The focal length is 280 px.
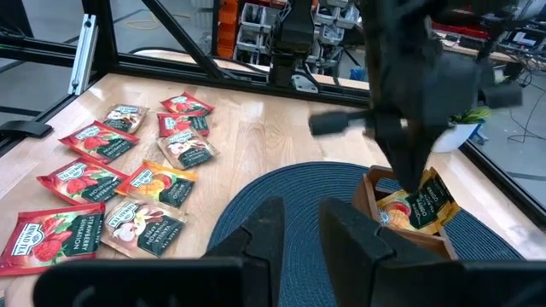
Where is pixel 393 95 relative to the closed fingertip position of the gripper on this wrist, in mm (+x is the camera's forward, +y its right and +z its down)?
(123, 91, -69)

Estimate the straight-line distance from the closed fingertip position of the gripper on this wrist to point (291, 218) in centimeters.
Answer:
22.6

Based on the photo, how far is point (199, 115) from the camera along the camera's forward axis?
476mm

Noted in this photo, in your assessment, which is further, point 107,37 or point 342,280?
point 107,37

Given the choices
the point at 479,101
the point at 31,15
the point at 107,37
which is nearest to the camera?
the point at 479,101

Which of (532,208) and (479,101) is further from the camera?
(532,208)

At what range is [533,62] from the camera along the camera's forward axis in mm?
2276

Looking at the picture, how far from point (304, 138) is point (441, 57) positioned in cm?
28.7

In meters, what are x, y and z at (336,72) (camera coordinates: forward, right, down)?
(2.151, 0.487, -0.648)

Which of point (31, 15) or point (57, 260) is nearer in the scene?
point (57, 260)

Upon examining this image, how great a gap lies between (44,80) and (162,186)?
8.185 feet

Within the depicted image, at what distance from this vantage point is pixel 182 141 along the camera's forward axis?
0.405 meters

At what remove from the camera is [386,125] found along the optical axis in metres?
0.251

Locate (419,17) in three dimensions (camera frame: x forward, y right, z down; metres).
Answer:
(0.210, 0.111, -0.106)

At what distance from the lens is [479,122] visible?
18.70 inches

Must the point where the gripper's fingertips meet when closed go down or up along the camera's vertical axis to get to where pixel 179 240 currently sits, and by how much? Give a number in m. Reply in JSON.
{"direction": "down", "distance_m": 0.069}

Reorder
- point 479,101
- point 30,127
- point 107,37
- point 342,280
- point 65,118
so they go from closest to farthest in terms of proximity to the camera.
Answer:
1. point 342,280
2. point 479,101
3. point 30,127
4. point 65,118
5. point 107,37

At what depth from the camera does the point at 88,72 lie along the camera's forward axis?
0.496m

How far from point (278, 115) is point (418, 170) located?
316mm

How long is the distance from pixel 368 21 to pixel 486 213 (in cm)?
34.1

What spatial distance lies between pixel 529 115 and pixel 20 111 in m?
4.825

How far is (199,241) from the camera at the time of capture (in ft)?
0.934

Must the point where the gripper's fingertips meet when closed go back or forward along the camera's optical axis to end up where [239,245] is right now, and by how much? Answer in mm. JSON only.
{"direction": "back", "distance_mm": 45}

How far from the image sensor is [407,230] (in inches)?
11.30

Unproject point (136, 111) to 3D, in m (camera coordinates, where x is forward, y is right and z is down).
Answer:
(0.449, -0.225, -0.072)

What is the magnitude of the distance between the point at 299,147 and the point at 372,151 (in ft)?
0.442

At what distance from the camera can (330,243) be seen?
3.49 inches
